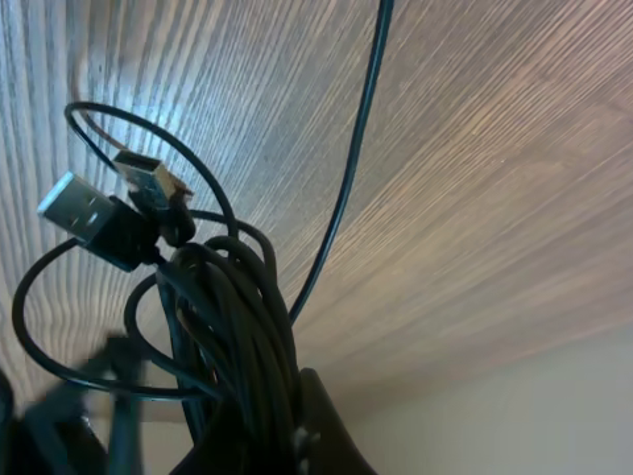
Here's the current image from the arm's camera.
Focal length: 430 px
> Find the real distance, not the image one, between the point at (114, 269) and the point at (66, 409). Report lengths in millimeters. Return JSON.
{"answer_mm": 173}
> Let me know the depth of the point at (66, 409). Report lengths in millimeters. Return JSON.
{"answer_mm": 165}
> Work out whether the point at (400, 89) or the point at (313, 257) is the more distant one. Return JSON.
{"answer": "point at (313, 257)"}
